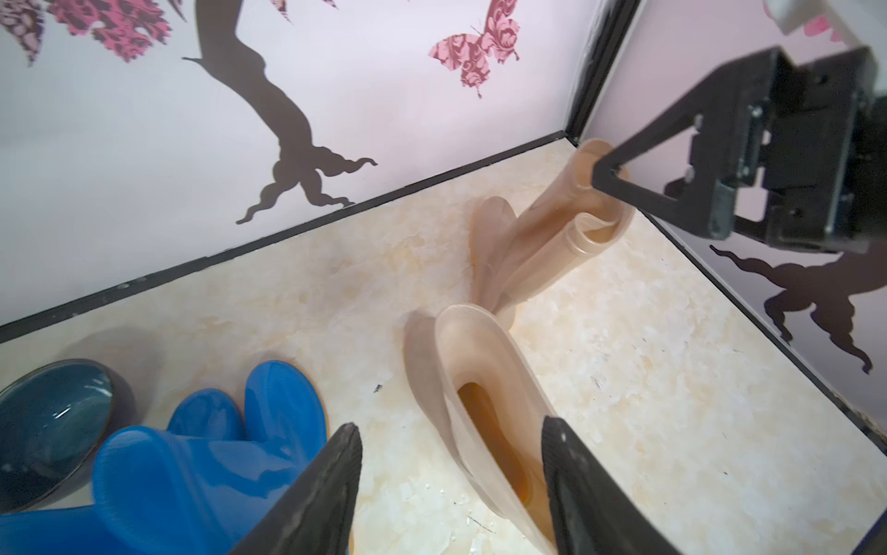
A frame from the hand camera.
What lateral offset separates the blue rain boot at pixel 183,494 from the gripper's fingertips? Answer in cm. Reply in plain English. Compared with the fingertips, the blue rain boot at pixel 183,494 sits off to the side by 11.9 centimetres left.
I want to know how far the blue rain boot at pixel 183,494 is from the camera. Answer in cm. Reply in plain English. Measured from the camera, the blue rain boot at pixel 183,494 is 14.0 centimetres away.
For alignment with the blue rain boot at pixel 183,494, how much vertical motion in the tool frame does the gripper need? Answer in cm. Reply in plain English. On the wrist cam picture, the blue rain boot at pixel 183,494 is away from where the fingers aim, vertically, by 6.1 centimetres down.
